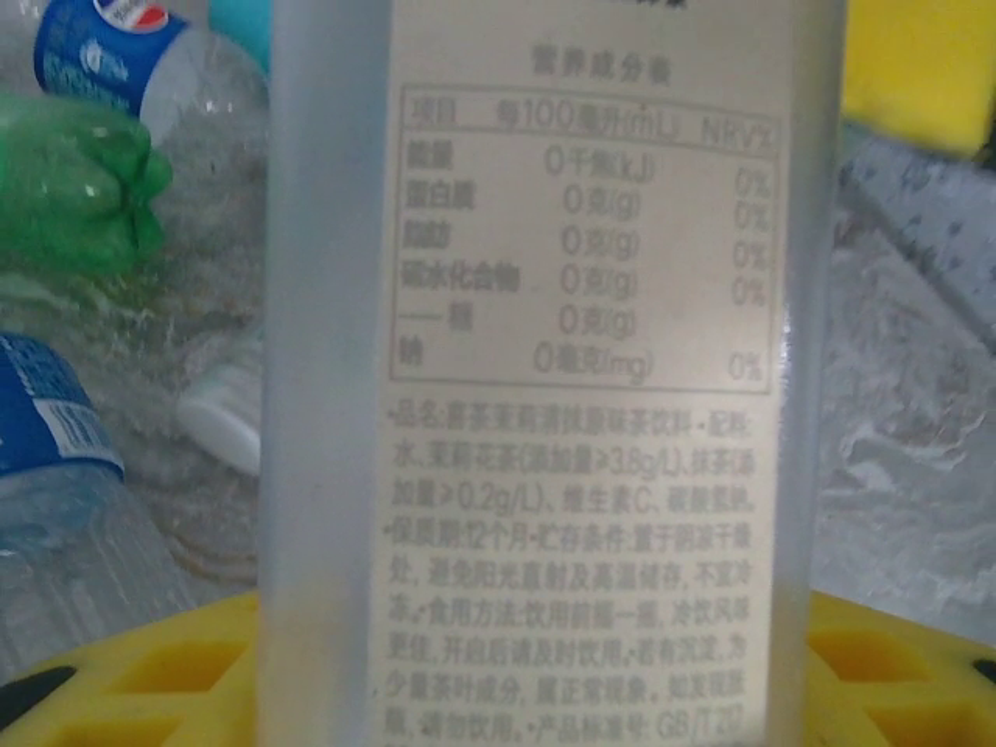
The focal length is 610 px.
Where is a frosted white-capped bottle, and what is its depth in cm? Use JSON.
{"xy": [545, 375], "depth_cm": 4.8}
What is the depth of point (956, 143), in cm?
11.8
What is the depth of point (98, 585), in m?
0.20
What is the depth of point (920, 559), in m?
0.34
